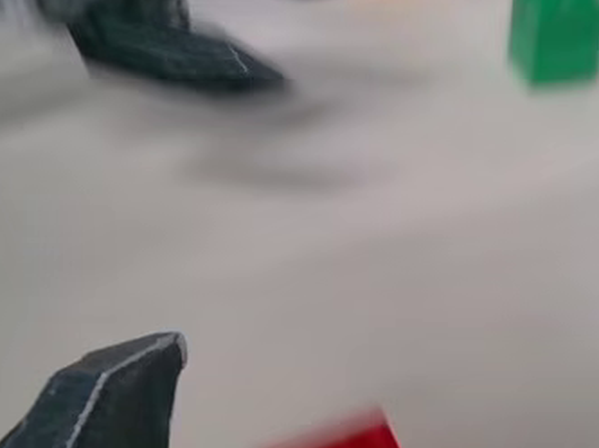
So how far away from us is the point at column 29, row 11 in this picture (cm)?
It's about 27.9 centimeters away.
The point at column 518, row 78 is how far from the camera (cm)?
Its depth is about 31.8 centimeters.
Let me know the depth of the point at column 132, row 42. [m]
0.278 meters.
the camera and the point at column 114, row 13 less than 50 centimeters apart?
Yes.
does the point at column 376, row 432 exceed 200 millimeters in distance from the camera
No.
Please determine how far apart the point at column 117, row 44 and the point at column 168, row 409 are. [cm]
About 21.1 centimeters.
